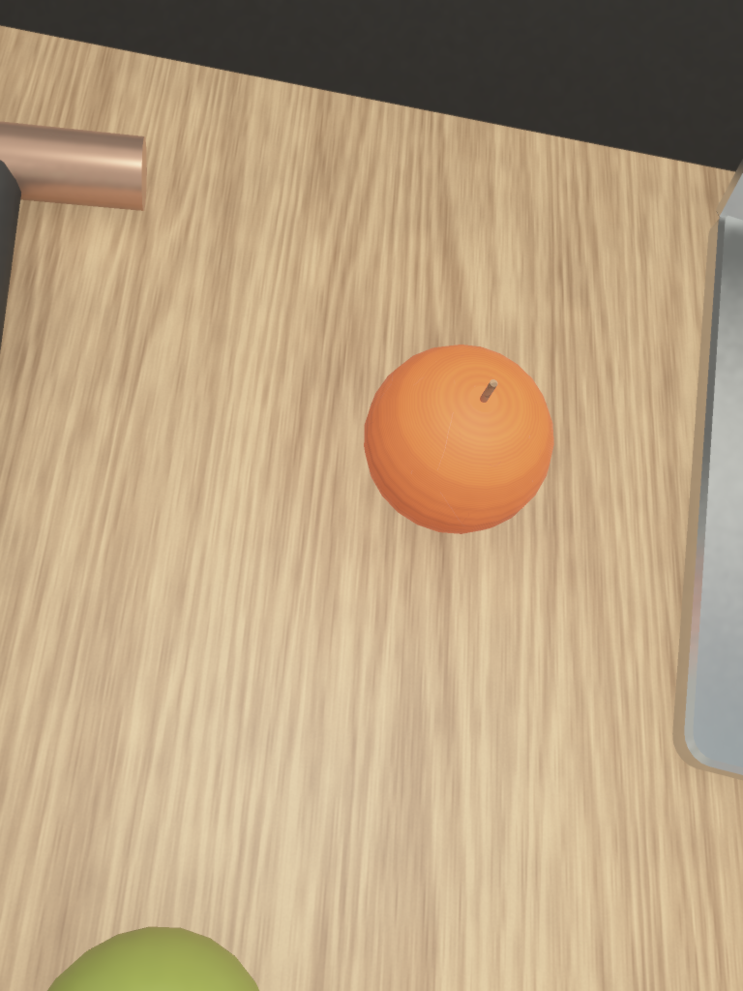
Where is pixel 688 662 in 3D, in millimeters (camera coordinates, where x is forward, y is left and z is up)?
(309, -109, -57)

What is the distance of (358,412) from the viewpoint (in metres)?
0.33

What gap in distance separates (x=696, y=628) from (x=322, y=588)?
0.429 feet

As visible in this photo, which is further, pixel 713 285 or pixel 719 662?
pixel 713 285

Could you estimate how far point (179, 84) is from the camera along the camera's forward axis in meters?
0.37

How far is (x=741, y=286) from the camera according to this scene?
0.37 meters

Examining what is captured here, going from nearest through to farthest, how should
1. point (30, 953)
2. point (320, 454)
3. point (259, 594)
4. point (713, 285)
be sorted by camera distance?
point (30, 953)
point (259, 594)
point (320, 454)
point (713, 285)

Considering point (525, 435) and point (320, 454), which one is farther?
point (320, 454)

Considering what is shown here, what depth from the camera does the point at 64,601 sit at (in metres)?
0.29

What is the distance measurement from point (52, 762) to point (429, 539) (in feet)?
0.46

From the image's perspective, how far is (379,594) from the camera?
307 millimetres

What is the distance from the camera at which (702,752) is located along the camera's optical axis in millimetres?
295

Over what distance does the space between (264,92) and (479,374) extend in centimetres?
18.5

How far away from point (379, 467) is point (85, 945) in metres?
0.16

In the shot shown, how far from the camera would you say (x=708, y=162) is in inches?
30.57

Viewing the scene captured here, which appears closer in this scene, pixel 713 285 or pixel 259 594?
pixel 259 594

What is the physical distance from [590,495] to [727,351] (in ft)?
0.28

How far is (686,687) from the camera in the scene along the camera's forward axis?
1.001 ft

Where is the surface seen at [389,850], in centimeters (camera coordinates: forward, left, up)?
(27.7, -0.6, -11.0)

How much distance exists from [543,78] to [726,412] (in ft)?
1.53

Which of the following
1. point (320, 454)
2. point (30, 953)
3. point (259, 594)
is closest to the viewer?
point (30, 953)

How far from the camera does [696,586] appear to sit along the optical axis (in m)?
0.32

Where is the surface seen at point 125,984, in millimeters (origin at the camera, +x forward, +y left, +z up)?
(207, 57, -113)
